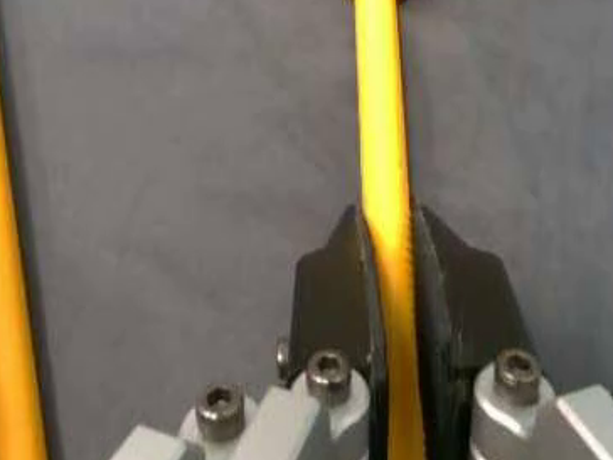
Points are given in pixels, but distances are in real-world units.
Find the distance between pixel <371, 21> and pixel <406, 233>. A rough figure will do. Somewhere around 5 cm.
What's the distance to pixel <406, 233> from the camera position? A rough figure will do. Depth: 13 cm.
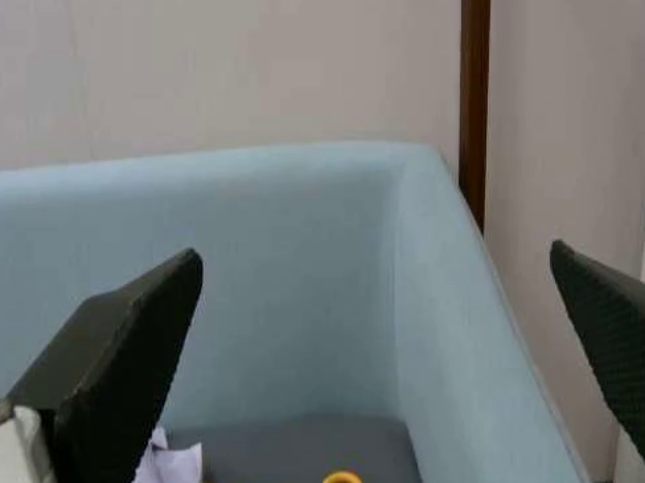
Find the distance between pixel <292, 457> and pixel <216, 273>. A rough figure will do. Somewhere around 26 cm.
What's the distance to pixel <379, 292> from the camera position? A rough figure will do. Depth: 75 cm.
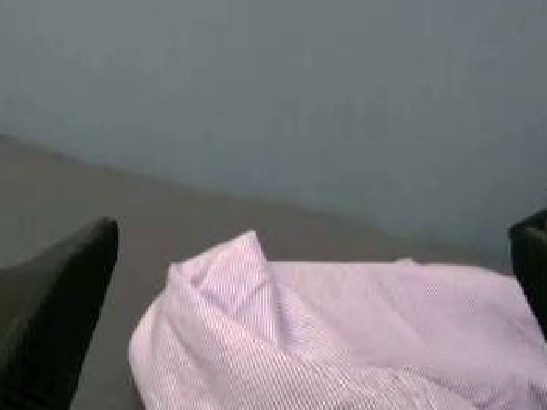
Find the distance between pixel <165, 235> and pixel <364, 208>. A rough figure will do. Somewhere around 31 cm.
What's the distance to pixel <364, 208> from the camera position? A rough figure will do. Depth: 77 cm.
